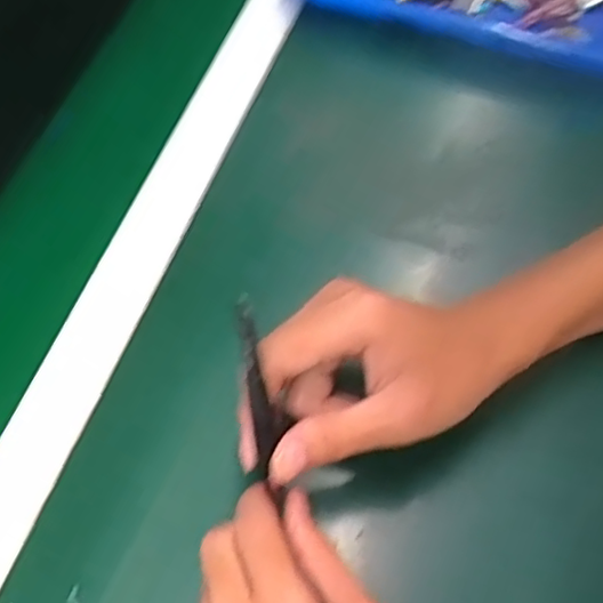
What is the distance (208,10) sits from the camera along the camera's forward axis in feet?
3.187

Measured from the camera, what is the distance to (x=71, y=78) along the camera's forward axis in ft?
3.478

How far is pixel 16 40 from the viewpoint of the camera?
999 mm

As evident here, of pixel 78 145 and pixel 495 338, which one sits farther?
pixel 78 145

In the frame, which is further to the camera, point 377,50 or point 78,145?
point 78,145

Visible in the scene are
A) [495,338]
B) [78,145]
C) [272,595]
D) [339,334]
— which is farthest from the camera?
[78,145]

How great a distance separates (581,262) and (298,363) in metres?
0.164

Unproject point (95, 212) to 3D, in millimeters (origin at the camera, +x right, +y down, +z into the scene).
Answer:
(-363, -155, 1236)

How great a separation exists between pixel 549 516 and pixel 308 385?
0.134 m

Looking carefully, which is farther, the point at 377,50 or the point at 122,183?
the point at 122,183

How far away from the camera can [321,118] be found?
510 mm

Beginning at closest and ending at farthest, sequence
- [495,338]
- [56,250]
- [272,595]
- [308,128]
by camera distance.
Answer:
[272,595]
[495,338]
[308,128]
[56,250]

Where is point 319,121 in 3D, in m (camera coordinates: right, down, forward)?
(0.011, -0.127, 0.509)

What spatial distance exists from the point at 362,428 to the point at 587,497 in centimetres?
12.6

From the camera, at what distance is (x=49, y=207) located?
1.223 m

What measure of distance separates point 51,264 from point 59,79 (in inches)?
14.24

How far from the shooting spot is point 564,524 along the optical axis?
1.163 feet

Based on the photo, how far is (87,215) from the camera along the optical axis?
1236 mm

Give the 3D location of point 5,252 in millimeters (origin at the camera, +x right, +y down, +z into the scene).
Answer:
(-536, -88, 1261)

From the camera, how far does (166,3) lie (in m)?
0.980

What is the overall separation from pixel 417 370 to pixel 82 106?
935 millimetres

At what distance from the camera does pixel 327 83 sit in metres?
0.523

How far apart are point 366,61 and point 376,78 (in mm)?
20
